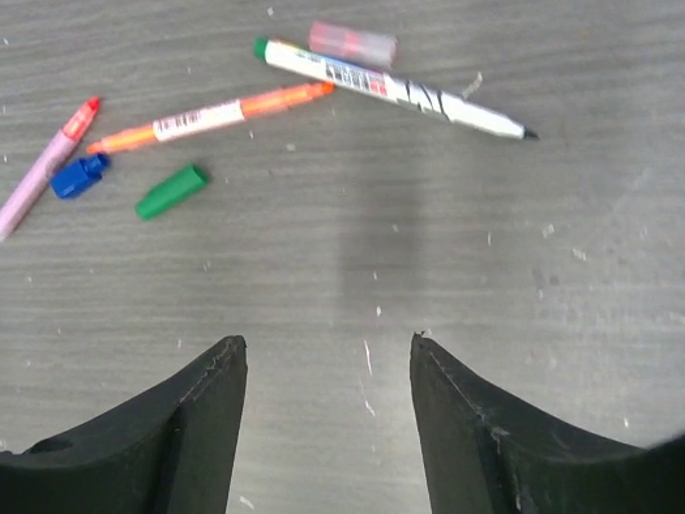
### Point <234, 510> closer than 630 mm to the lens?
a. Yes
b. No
a

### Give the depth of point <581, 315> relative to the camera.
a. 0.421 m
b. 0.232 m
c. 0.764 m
b

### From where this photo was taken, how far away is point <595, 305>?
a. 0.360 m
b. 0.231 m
b

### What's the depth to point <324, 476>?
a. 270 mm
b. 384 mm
a

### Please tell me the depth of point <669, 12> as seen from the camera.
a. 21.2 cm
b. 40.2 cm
a

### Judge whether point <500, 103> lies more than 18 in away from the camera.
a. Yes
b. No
b

